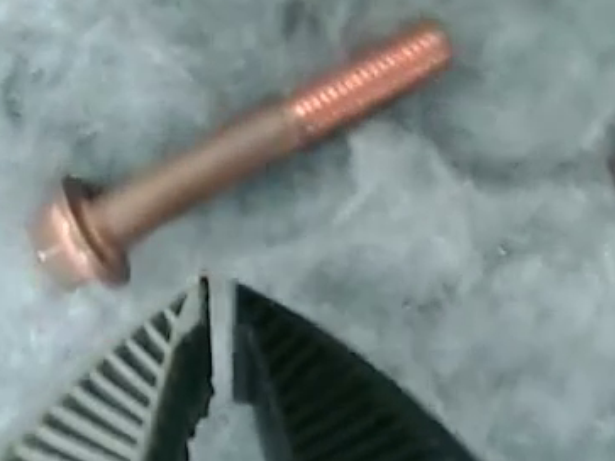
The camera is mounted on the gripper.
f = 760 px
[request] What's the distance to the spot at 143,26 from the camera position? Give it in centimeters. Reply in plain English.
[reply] Approximately 12.5 centimeters.
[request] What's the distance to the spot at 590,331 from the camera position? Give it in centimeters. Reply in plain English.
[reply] Approximately 15.0 centimeters.
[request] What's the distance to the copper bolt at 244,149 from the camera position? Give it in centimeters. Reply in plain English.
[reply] Approximately 12.7 centimeters.
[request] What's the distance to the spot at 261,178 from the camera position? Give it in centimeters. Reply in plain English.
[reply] Approximately 13.5 centimeters.
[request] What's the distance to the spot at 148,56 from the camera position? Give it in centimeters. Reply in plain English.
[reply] Approximately 12.6 centimeters.
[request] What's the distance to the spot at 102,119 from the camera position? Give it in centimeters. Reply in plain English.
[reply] Approximately 12.9 centimeters.
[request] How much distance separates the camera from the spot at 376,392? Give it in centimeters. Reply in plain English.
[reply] About 10.3 centimeters from the camera.
